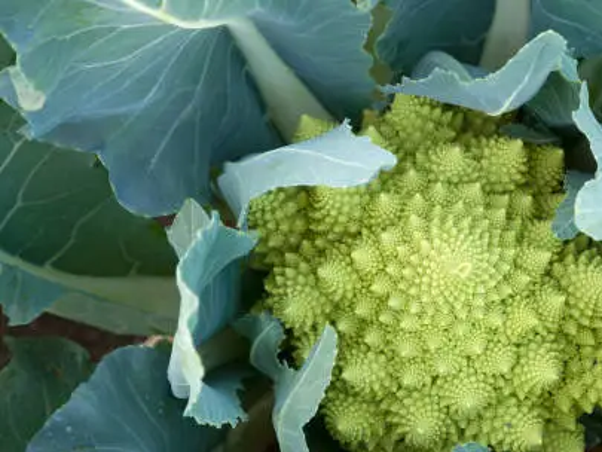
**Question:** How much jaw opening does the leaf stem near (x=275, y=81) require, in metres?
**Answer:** Somewhere near 0.016 metres.

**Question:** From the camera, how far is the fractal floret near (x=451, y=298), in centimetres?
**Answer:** Close to 60.2 centimetres.

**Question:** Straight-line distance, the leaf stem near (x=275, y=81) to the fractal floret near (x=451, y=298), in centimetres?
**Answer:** It's about 12.3 centimetres.

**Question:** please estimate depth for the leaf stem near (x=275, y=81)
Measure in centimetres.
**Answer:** About 63.8 centimetres from the camera.

